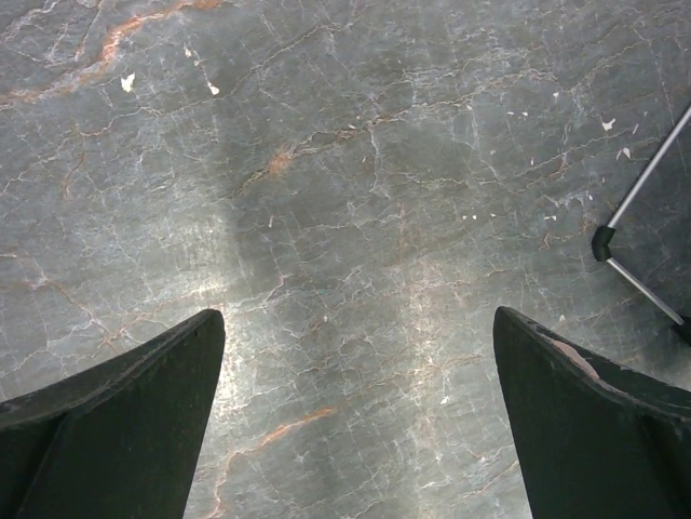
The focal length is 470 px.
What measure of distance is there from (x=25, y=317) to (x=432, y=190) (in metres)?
0.262

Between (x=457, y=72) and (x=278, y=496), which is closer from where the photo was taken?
(x=457, y=72)

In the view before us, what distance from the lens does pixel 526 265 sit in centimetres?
32.7

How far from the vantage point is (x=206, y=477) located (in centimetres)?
31.3

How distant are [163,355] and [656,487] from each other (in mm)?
96

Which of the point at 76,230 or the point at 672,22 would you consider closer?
the point at 76,230

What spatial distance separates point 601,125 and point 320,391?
27.0 centimetres

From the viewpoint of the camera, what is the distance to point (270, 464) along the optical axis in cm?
31.8

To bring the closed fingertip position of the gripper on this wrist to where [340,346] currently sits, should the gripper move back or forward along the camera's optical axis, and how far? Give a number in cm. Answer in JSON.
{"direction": "forward", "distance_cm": 16.5}

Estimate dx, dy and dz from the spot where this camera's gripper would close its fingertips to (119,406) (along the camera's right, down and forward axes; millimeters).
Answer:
(-45, 8, -63)

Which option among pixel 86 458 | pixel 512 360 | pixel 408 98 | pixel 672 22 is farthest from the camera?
pixel 672 22

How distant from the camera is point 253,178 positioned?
290 millimetres

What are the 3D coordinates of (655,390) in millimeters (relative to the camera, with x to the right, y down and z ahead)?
(56, 24, 82)

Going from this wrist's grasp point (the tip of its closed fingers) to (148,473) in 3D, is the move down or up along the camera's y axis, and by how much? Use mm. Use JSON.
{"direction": "down", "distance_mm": 26}

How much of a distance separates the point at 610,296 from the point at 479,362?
0.369 feet

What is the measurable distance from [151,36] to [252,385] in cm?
22.0

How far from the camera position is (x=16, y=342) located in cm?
28.3

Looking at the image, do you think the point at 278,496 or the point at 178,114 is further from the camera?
the point at 278,496

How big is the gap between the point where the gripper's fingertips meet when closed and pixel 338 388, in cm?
18.3

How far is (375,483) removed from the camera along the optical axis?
33.3 cm

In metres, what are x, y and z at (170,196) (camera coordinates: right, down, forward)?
(-0.105, -0.038, 0.284)

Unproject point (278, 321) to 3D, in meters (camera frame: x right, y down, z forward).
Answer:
(-0.043, 0.040, 0.305)

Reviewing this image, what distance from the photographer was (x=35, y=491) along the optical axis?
2.57 inches

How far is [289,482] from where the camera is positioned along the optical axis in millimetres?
322

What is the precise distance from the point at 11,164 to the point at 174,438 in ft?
0.778

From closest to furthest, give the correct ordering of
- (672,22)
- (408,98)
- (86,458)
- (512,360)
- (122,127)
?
(86,458)
(512,360)
(122,127)
(408,98)
(672,22)

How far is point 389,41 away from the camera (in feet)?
0.955
